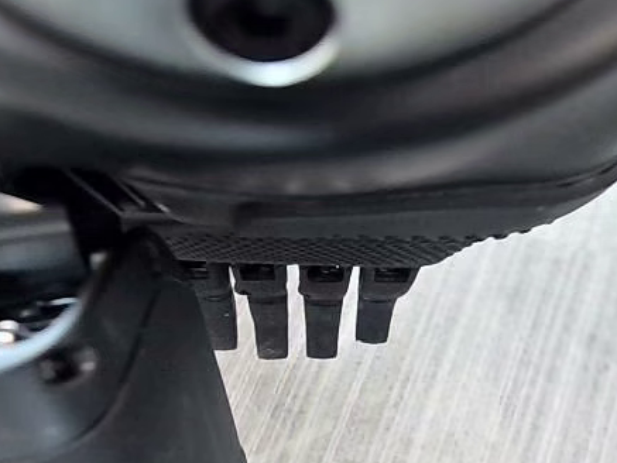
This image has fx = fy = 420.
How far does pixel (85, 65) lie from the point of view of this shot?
Close to 45 mm.
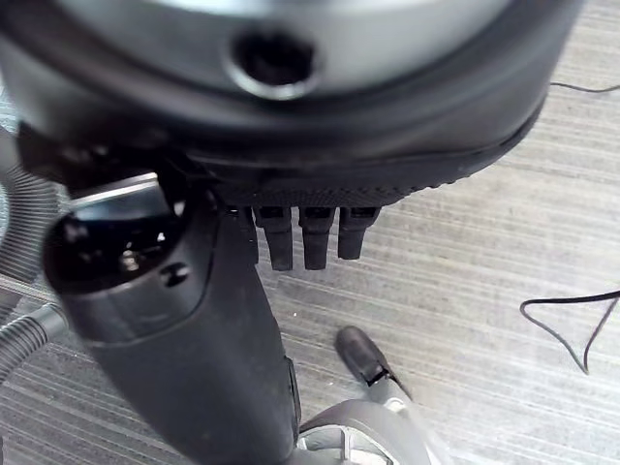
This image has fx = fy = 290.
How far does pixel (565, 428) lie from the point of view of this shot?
Close to 509 mm.
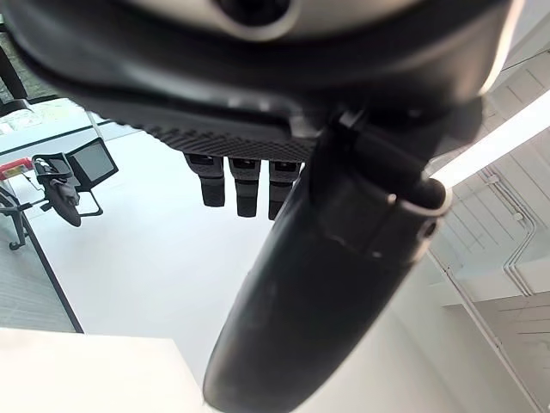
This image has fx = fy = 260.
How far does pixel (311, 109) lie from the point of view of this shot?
Close to 51 mm.
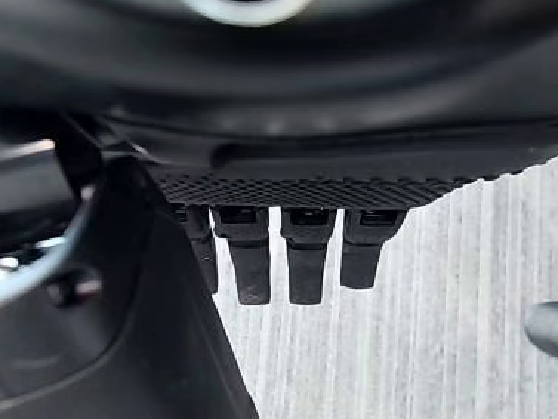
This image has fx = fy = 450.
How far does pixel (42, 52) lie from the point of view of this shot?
Close to 51 mm.
